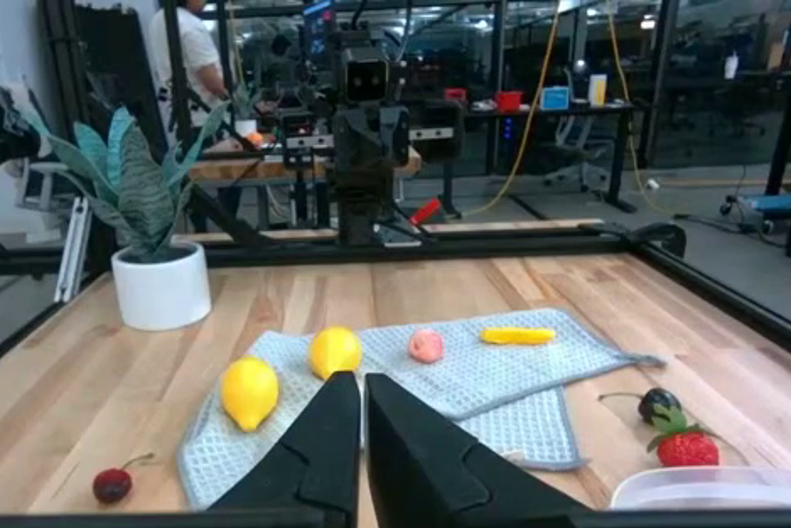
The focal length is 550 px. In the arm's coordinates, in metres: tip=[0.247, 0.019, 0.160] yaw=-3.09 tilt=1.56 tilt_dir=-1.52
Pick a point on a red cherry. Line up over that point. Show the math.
Red cherry: pixel (112, 483)
Where the gripper would land: below the picture
Offset right in the picture ≈ -0.152 m
Offset up in the picture ≈ 0.188 m
Picture right, in the arm's axes = (cos(yaw), sin(yaw)) = (cos(-3.09), sin(-3.09)) = (-0.999, -0.052)
Picture up, in the arm's axes = (-sin(yaw), cos(yaw)) = (0.052, -0.999)
Move = offset right × picture right + offset up × picture up = -0.152 × (-0.999, -0.052) + 0.188 × (0.052, -0.999) = (0.162, -0.180) m
Goal = tip + move = (0.247, 0.019) + (0.162, -0.180) = (0.409, -0.161) m
Distance to move = √(0.162² + (-0.180)²) = 0.242 m
Lined up already (within 0.02 m)? 0.242 ≥ 0.02, so no
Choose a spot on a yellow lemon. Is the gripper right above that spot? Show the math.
Yellow lemon: pixel (250, 380)
Where the gripper would land: below the picture
Offset right in the picture ≈ -0.070 m
Offset up in the picture ≈ 0.263 m
Picture right, in the arm's axes = (cos(yaw), sin(yaw)) = (cos(-3.09), sin(-3.09)) = (-0.999, -0.052)
Picture up, in the arm's axes = (-sin(yaw), cos(yaw)) = (0.052, -0.999)
Move = offset right × picture right + offset up × picture up = -0.070 × (-0.999, -0.052) + 0.263 × (0.052, -0.999) = (0.084, -0.259) m
Goal = tip + move = (0.247, 0.019) + (0.084, -0.259) = (0.331, -0.240) m
Distance to move = √(0.084² + (-0.259)²) = 0.272 m
Lined up (within 0.02 m)? 0.272 ≥ 0.02, so no
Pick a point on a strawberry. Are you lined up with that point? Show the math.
Strawberry: pixel (685, 446)
Where the gripper would land: below the picture
Offset right in the picture ≈ 0.206 m
Offset up in the picture ≈ 0.186 m
Picture right, in the arm's axes = (cos(yaw), sin(yaw)) = (cos(-3.09), sin(-3.09)) = (-0.999, -0.052)
Picture up, in the arm's axes = (-sin(yaw), cos(yaw)) = (0.052, -0.999)
Move = offset right × picture right + offset up × picture up = 0.206 × (-0.999, -0.052) + 0.186 × (0.052, -0.999) = (-0.196, -0.197) m
Goal = tip + move = (0.247, 0.019) + (-0.196, -0.197) = (0.051, -0.178) m
Distance to move = √((-0.196)² + (-0.197)²) = 0.278 m
Lined up (within 0.02 m)? 0.278 ≥ 0.02, so no
